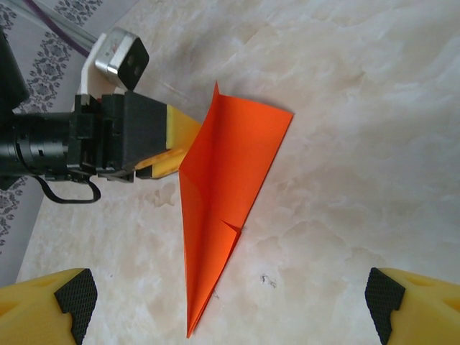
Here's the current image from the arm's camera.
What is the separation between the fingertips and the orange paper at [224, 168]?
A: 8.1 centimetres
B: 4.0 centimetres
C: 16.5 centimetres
C

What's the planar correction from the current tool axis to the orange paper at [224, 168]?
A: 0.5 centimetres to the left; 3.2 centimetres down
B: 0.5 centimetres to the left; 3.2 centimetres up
A

